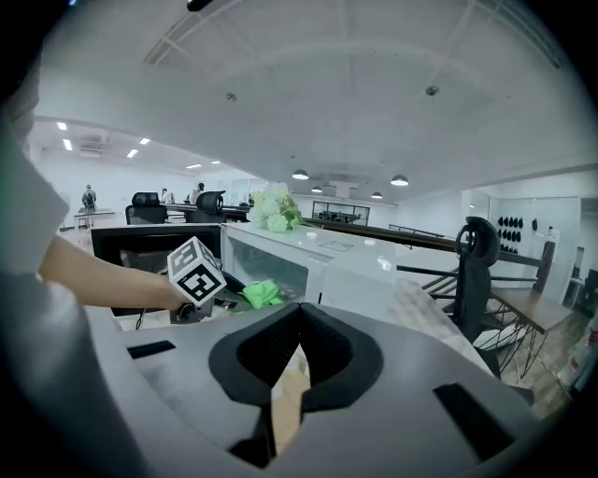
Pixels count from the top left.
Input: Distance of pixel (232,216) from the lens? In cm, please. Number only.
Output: 109.6
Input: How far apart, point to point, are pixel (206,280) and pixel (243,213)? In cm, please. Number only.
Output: 96.9
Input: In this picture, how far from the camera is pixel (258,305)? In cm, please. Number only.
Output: 29.7
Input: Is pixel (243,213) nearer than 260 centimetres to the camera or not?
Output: yes
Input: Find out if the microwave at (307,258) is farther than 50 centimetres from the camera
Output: no
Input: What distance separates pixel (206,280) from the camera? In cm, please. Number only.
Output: 20.3
